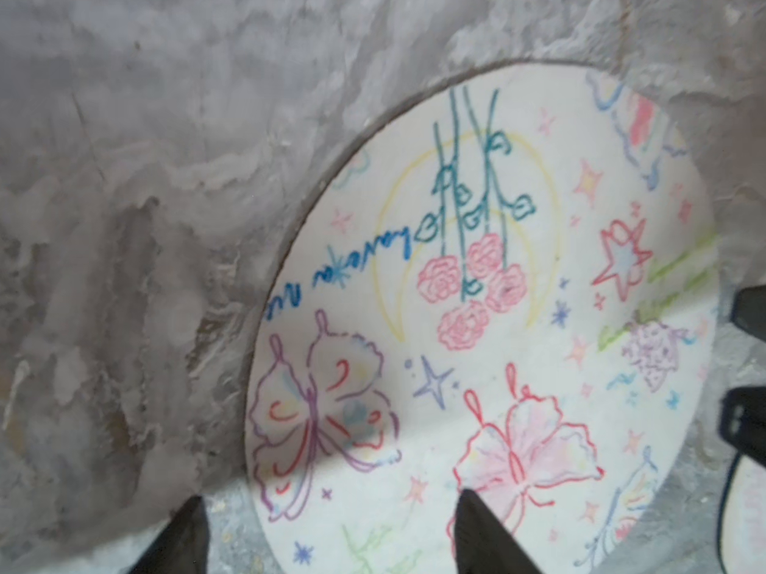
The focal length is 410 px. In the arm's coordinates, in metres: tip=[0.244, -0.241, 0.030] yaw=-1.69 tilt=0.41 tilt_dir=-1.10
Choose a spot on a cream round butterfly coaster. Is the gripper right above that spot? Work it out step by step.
Cream round butterfly coaster: pixel (490, 316)
Where the gripper would land: (315, 462)
Offset right in the picture ≈ 0.052 m
Offset up in the picture ≈ 0.032 m
Picture right, in the arm's axes = (cos(yaw), sin(yaw)) = (cos(-1.69), sin(-1.69)) = (-0.119, -0.993)
Picture up, in the arm's axes = (-sin(yaw), cos(yaw)) = (0.993, -0.119)
Move = offset right * picture right + offset up * picture up = 0.052 * (-0.119, -0.993) + 0.032 * (0.993, -0.119) = (0.026, -0.055) m
New position = tip + move = (0.244, -0.241) + (0.026, -0.055) = (0.270, -0.296) m
Length of the move = sqrt(0.026^2 + (-0.055)^2) = 0.061 m
Lined up (within 0.02 m)? 0.061 >= 0.02, so no
